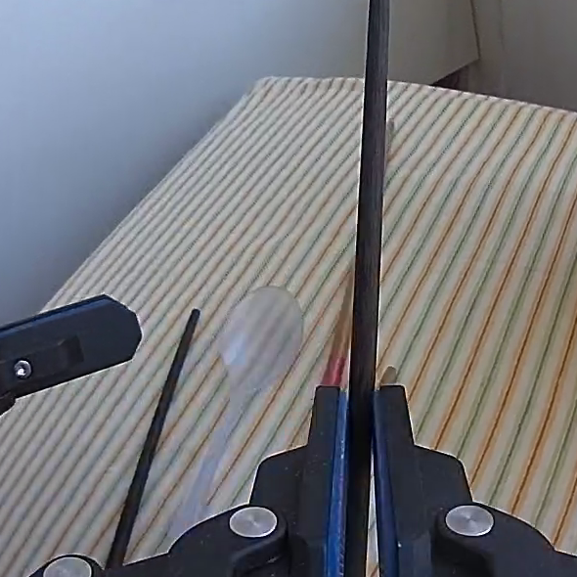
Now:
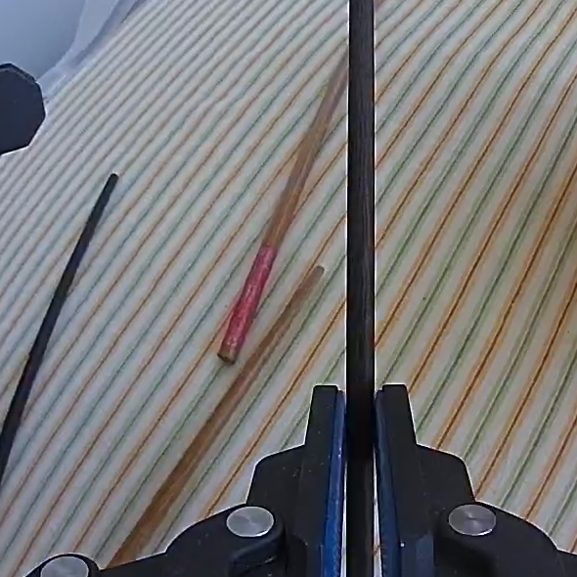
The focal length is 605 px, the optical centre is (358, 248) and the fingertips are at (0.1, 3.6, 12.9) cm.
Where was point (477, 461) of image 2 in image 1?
[549, 517]
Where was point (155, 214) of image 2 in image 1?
[217, 346]
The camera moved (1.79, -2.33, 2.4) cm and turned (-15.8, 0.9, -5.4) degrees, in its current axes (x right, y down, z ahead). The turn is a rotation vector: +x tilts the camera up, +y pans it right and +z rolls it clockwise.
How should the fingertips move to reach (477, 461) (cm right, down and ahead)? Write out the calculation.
Match in image 1: (549, 517)
Lens distortion: too large to triangulate
Depth by eye ≈ 17.9 cm
Right of the camera ≈ 3.7 cm
Down from the camera ≈ 6.7 cm
From the fingertips = (right, down, depth) - fingertips = (3.7, 6.7, 17.9) - (0.1, 3.6, 12.9) = (3.6, 3.1, 5.0) cm
Between the fingers? no
